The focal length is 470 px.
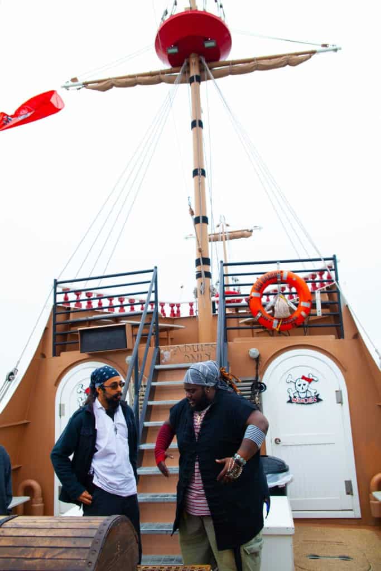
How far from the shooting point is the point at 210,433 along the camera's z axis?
285 cm

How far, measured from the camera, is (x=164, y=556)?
420 centimetres

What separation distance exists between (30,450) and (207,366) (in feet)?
17.8

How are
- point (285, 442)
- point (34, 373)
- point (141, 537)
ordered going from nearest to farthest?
point (141, 537), point (285, 442), point (34, 373)

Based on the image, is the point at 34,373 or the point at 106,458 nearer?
the point at 106,458

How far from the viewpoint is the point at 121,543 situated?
2.35 metres

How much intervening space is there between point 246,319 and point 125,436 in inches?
251

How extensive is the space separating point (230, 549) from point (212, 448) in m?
0.59

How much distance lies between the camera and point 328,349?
6785mm

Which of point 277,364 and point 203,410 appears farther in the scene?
point 277,364

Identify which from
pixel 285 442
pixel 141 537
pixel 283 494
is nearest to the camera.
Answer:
pixel 141 537

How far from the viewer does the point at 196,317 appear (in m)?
10.3

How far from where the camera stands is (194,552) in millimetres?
2965

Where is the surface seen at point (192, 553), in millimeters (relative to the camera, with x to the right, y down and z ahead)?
(11, 1693, 2979)

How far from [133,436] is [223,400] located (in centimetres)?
89

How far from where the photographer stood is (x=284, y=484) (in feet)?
16.9

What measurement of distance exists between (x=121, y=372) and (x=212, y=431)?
4.64m

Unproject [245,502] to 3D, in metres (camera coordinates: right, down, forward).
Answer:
(0.32, 1.27, 2.77)

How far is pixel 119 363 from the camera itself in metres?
7.32

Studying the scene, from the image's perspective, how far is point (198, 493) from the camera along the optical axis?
9.40 feet

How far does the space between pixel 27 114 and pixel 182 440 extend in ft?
23.2

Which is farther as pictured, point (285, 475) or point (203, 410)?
point (285, 475)

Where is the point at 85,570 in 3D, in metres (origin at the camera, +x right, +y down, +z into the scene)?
(-0.46, 1.24, 2.05)
